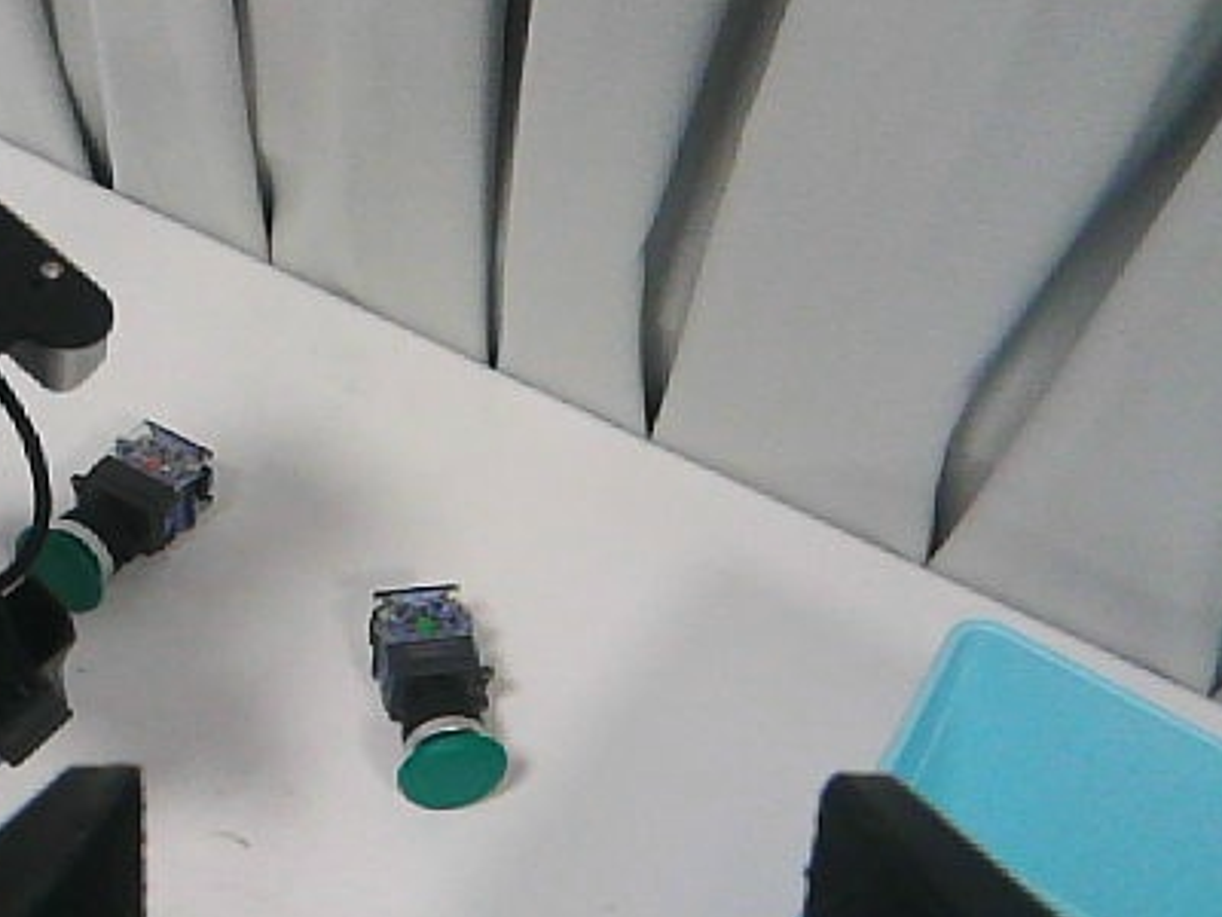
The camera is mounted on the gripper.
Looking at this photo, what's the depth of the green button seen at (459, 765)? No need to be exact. 0.51 m
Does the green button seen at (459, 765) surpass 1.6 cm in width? Yes
